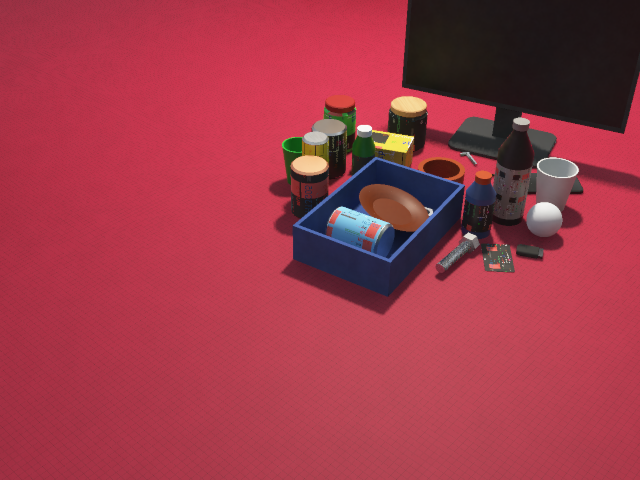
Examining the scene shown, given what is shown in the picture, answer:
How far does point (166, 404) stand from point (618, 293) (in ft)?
2.616

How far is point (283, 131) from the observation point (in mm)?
1904

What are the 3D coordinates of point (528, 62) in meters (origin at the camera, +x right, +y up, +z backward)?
(0.447, 0.380, -1.732)

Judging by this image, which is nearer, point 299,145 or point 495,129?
point 299,145

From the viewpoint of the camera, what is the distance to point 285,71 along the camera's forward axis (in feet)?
7.171

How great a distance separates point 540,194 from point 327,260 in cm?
47.6

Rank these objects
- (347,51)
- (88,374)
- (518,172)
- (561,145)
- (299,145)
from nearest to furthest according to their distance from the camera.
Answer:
(88,374) → (518,172) → (299,145) → (561,145) → (347,51)

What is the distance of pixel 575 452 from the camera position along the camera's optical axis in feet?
3.707

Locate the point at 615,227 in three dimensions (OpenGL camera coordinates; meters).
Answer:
(0.580, 0.025, -1.587)

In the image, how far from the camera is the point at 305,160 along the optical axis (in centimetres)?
157.2

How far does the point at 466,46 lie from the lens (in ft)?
5.829

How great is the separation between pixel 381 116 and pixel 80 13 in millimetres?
1141

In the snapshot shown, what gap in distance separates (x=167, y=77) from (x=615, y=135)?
114.3cm

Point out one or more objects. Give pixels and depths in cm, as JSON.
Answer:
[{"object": "bottle", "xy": [513, 175], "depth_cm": 152.2}, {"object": "plug", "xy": [529, 251], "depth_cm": 150.0}]

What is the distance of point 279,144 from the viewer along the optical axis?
6.075 ft

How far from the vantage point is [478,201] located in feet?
4.931

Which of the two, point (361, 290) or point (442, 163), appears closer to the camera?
point (361, 290)

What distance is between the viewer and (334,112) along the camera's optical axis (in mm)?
1755
